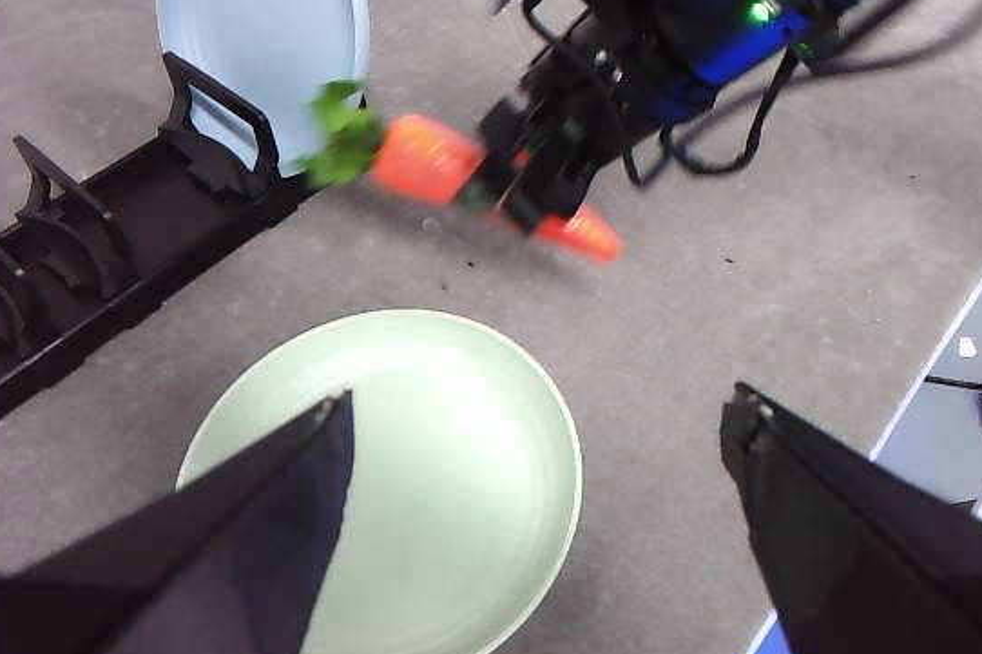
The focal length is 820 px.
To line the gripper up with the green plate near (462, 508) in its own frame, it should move 4.1 centimeters left and 20.3 centimeters down.
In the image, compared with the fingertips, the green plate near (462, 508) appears lower.
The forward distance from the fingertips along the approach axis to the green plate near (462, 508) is 23.6 centimeters.
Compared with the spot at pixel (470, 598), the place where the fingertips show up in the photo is higher.
